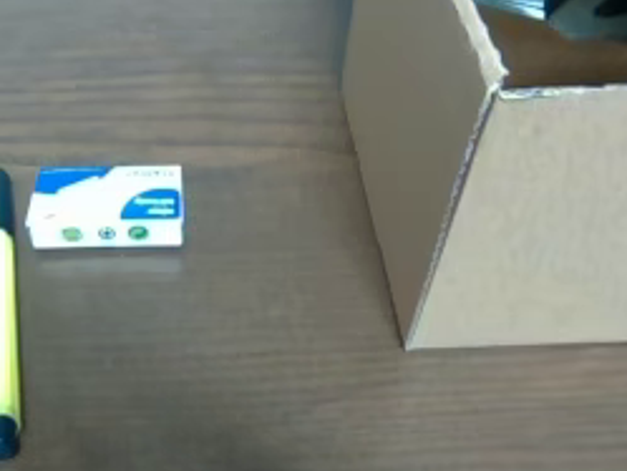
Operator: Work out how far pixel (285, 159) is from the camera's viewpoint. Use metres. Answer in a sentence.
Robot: Along the camera's viewing axis, pixel (285, 159) is 0.321 m out.
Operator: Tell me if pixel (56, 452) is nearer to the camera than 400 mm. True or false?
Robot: true
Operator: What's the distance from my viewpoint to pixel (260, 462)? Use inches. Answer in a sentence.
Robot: Measured from the camera, pixel (260, 462) is 9.1 in away.
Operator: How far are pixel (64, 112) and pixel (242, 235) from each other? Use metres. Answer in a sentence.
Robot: The 3D distance between pixel (64, 112) and pixel (242, 235) comes to 0.100 m.
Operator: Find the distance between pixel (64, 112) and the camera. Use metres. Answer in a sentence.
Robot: In this image, the depth of pixel (64, 112) is roughly 0.330 m.
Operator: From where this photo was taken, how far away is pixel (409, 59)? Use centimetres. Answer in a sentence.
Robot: From the lens, pixel (409, 59) is about 25.2 cm away.
